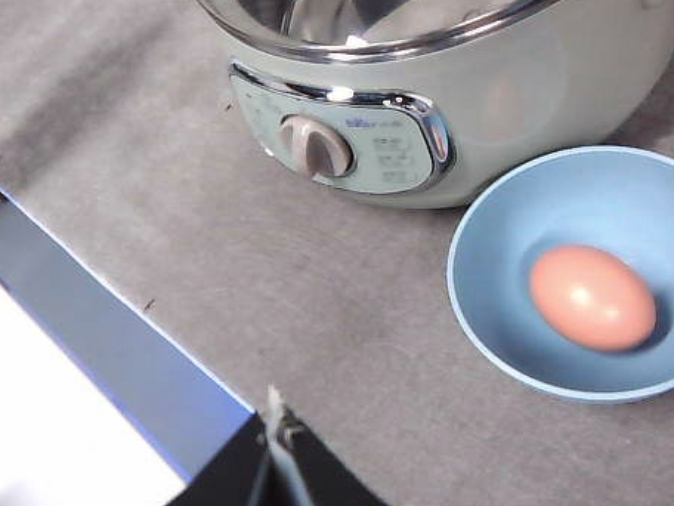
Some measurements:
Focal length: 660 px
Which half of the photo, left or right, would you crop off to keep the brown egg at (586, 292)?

left

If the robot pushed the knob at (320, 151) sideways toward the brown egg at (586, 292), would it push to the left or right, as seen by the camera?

right

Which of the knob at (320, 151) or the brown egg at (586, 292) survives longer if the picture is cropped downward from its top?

the brown egg

